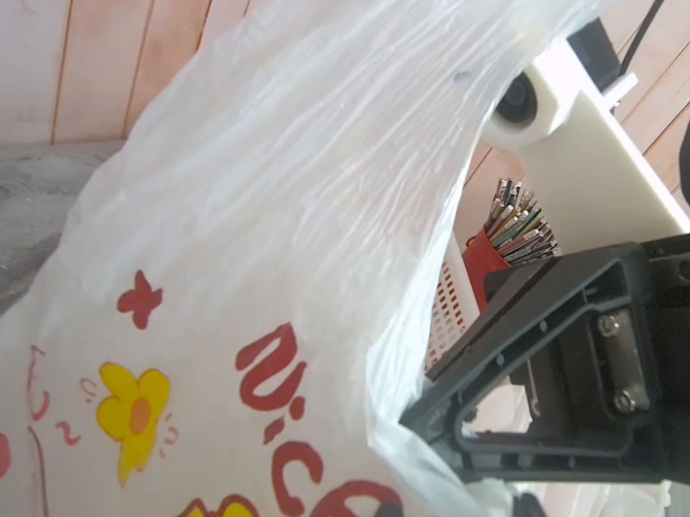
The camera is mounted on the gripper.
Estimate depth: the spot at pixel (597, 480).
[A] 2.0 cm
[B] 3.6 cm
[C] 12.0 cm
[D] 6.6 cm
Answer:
C
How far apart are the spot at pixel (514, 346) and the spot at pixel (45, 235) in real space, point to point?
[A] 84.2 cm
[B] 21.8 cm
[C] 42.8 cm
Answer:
C
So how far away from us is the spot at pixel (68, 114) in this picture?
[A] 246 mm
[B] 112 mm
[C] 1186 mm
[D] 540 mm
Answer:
D
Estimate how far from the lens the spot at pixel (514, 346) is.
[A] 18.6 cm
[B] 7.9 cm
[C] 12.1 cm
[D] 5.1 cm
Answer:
C
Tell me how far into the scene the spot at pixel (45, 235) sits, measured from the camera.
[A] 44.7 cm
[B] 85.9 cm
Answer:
A
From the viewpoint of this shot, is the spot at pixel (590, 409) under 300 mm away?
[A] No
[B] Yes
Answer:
B
